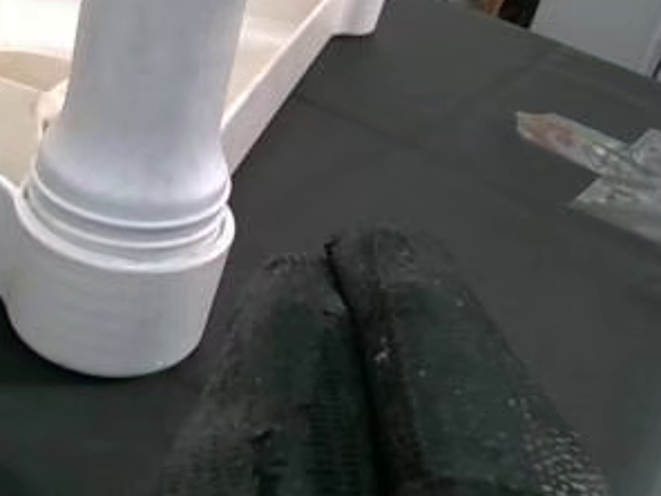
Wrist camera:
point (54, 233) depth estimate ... 0.22 m.
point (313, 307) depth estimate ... 0.08 m.
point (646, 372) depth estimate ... 0.33 m.
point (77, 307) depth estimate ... 0.22 m.
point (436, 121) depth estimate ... 0.48 m.
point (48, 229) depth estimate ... 0.22 m.
